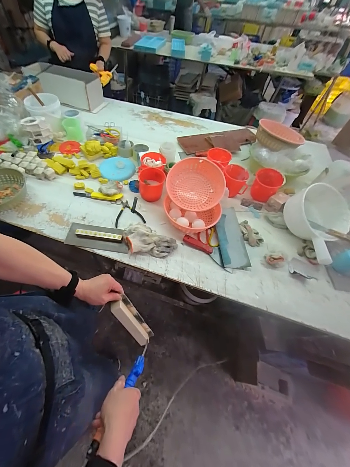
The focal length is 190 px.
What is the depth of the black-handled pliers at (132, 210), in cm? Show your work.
Opposite edges: (114, 226), (145, 221)
True size parallel to the image plane: about 13.7 cm
Size in pixels = sqrt((145 - 114)^2 + (226 - 221)^2) = 31 px
Depth = focal length * true size / size in pixels = 190 * 13.7 / 31 = 84.0 cm
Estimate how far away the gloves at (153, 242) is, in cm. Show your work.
Opposite edges: (124, 230), (171, 253)
True size parallel to the image plane: about 19.8 cm
Size in pixels = sqrt((171 - 124)^2 + (253 - 230)^2) = 52 px
Depth = focal length * true size / size in pixels = 190 * 19.8 / 52 = 72.3 cm
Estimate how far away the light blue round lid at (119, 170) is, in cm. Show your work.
Opposite edges: (98, 168), (135, 168)
True size parallel to the image plane: about 18.8 cm
Size in pixels = 135 - 98 = 37 px
Depth = focal length * true size / size in pixels = 190 * 18.8 / 37 = 96.5 cm
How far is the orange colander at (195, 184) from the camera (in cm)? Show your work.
Opposite edges: (165, 184), (225, 184)
True size parallel to the image plane: about 25.4 cm
Size in pixels = 225 - 165 = 60 px
Depth = focal length * true size / size in pixels = 190 * 25.4 / 60 = 80.4 cm
